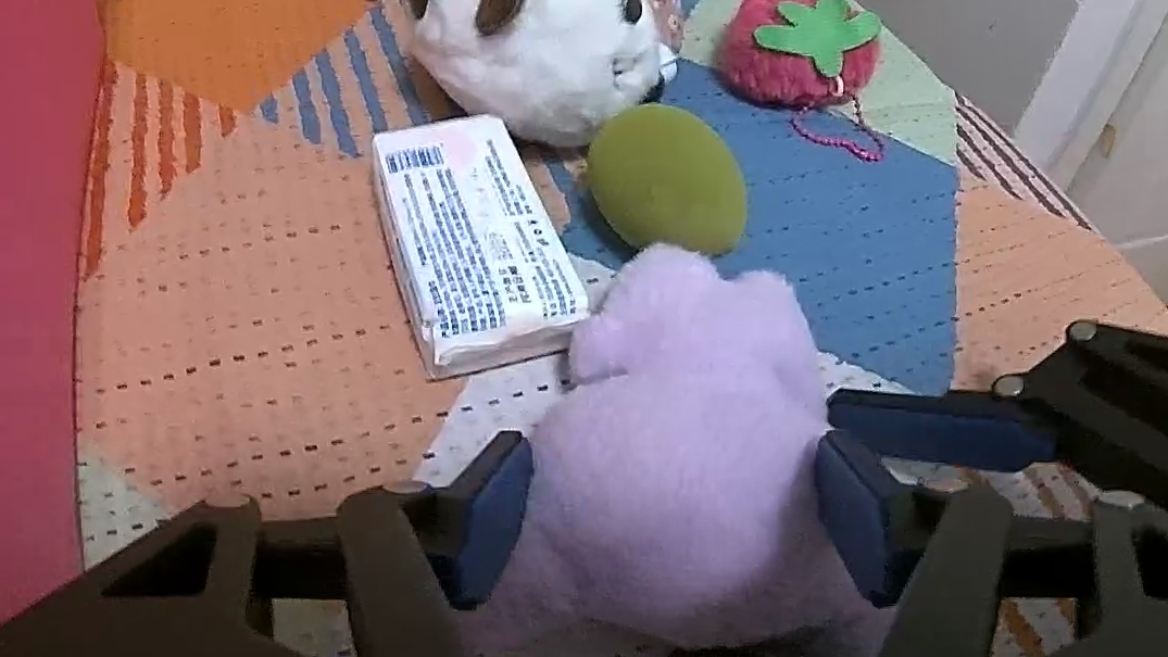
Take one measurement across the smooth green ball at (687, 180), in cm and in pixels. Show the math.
Actual size ≈ 4.5 cm
Opposite edges: (583, 172), (745, 185)
Apparent size = sqrt((745 - 583)^2 + (185 - 172)^2) = 163 px
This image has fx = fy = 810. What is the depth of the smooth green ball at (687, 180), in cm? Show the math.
Depth = focal length * actual size / apparent size = 810 * 4.5 / 163 = 22.4 cm
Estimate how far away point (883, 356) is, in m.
0.231
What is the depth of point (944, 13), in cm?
86.7
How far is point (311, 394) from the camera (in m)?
0.186
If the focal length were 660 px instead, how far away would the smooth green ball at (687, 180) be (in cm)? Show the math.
Depth = focal length * actual size / apparent size = 660 * 4.5 / 163 = 18.2 cm
